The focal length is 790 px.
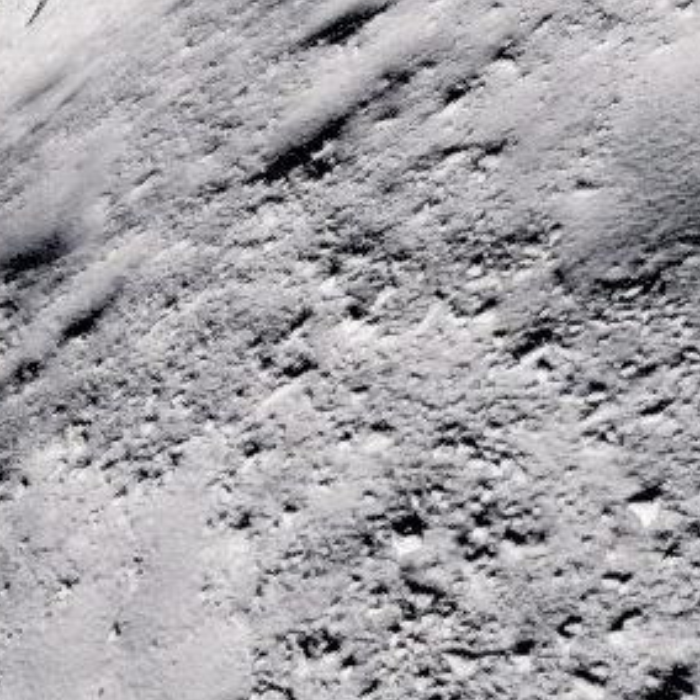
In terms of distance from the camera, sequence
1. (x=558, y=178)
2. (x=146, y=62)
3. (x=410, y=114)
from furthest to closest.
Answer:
(x=146, y=62) → (x=410, y=114) → (x=558, y=178)

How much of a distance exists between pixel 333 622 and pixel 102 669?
33.8 inches

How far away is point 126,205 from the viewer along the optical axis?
187 inches

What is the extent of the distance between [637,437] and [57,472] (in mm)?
2435

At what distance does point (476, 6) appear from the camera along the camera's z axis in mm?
3458

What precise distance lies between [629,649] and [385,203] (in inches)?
76.1

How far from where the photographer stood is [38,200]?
595 cm

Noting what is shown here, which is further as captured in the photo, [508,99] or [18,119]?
[18,119]

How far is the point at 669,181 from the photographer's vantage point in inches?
81.9

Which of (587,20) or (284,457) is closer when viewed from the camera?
(284,457)

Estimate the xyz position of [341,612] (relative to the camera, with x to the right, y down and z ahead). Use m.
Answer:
(-0.01, 0.64, 1.98)

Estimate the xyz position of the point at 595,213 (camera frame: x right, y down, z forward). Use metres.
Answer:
(0.72, -0.40, 2.20)

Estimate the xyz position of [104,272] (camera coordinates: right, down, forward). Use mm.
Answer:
(-1224, -407, 4334)

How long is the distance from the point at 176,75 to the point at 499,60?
10.8 feet

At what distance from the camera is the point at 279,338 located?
2889 millimetres

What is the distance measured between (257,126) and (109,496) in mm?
2125

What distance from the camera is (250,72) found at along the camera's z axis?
15.8 feet

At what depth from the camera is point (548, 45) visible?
289 centimetres

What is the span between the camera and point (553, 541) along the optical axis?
1.69 meters

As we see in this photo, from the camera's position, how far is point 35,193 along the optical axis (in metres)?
6.11

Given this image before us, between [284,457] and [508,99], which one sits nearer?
[284,457]

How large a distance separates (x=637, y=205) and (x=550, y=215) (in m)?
0.29

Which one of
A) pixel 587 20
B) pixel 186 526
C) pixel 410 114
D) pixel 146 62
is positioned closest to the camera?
pixel 186 526
